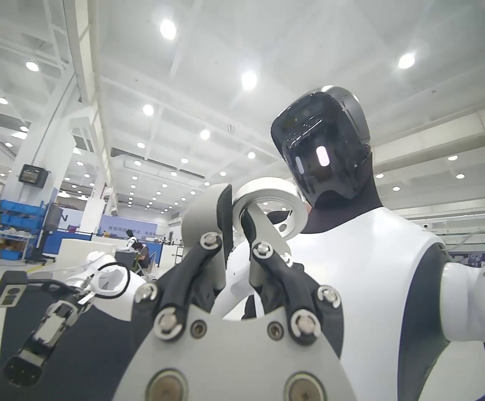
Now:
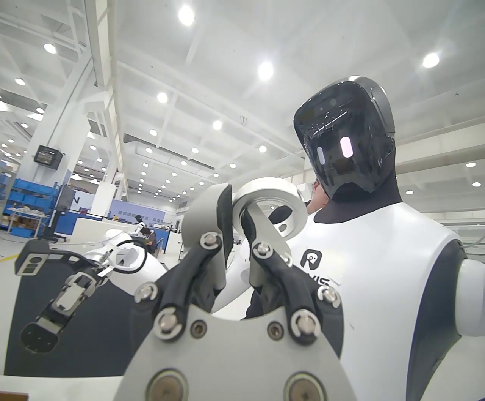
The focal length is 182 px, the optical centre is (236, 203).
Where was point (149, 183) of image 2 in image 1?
[140, 196]
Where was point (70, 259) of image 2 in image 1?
[50, 287]
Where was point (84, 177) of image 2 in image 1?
[71, 194]
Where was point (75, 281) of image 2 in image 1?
[54, 311]
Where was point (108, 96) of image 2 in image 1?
[93, 111]
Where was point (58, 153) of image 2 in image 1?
[43, 171]
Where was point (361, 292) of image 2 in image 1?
[344, 303]
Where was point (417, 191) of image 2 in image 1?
[403, 187]
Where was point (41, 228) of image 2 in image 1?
[29, 250]
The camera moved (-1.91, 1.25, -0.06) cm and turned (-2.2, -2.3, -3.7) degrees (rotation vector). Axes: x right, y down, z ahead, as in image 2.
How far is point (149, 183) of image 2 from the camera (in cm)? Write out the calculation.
Match in image 1: (140, 196)
Lens distortion: small
Without the rotation = (140, 196) rotated by (2.2, 2.3, 3.7) degrees = (150, 183)
Disparity in x = 150 - 149 = 1 px, too small to triangulate
Depth ≈ 776.6 cm
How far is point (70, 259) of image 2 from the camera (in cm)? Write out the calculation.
Match in image 1: (50, 287)
Lens distortion: too large to triangulate
Depth ≈ 35.8 cm
